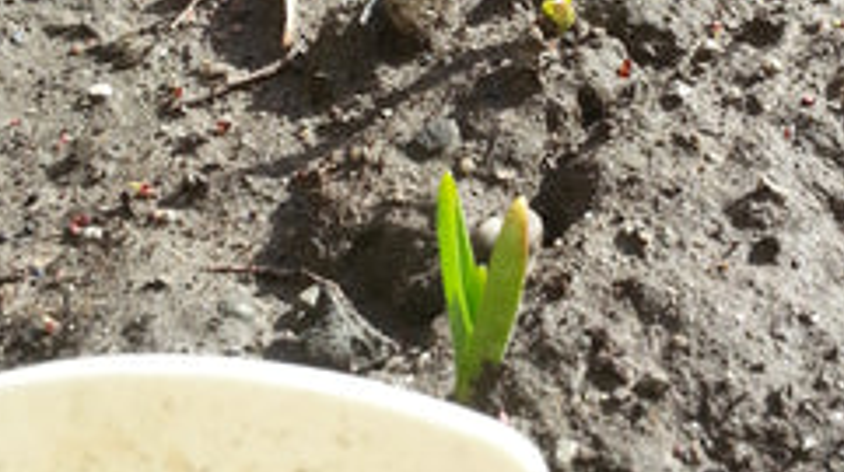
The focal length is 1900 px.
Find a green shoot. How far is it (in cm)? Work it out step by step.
Pixel: (481, 288)
Endpoints: (446, 173), (481, 389)
Size in the image = √((481 - 446)² + (389 - 173)²) = 219 px
True size ≈ 5.4 cm
Distance from the camera = focal length · true size / size in the image = 1900 · 5.4 / 219 = 46.8 cm
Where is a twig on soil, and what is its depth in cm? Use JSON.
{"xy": [285, 19], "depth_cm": 64.7}
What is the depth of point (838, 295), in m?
0.524
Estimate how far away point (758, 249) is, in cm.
53.2
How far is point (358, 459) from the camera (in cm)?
35.8
